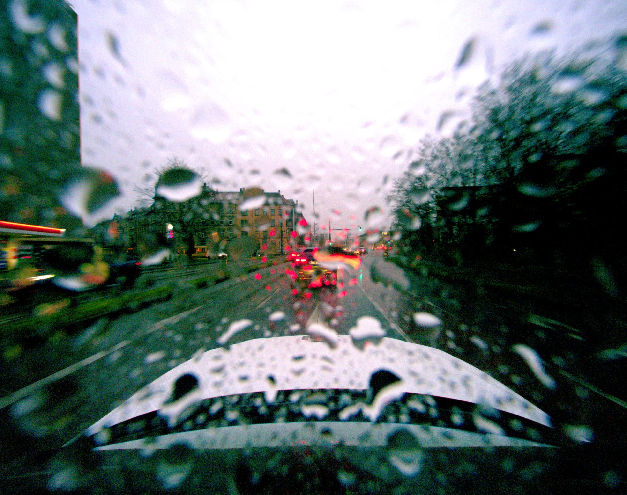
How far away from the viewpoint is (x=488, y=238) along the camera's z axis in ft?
95.5

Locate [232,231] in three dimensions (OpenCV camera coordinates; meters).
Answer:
(-25.49, -4.18, 70.23)

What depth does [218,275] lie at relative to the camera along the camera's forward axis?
39.8 feet

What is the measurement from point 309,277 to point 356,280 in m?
1.86

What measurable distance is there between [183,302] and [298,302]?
3951 millimetres

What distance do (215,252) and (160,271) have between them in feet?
65.1

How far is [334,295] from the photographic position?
362 inches

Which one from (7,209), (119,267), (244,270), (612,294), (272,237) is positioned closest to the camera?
(612,294)

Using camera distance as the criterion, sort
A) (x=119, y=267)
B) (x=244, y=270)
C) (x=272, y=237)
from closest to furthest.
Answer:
(x=119, y=267) < (x=244, y=270) < (x=272, y=237)

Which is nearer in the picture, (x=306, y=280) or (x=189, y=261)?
(x=306, y=280)

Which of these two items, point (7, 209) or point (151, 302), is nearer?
point (151, 302)

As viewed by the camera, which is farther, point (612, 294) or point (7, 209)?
point (7, 209)

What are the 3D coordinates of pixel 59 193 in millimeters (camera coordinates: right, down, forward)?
(-40129, -8108, 36419)

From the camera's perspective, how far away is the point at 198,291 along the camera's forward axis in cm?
894

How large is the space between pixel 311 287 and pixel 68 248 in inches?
1917

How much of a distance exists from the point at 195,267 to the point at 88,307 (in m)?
29.3

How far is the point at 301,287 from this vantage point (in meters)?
9.23

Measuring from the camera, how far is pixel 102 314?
5.34 metres

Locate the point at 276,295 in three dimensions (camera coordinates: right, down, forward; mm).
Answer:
(-1412, 1681, 8043)

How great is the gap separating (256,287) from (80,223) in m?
48.3

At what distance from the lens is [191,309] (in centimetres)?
627

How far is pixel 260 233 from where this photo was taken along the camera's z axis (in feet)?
235

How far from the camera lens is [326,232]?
9415mm
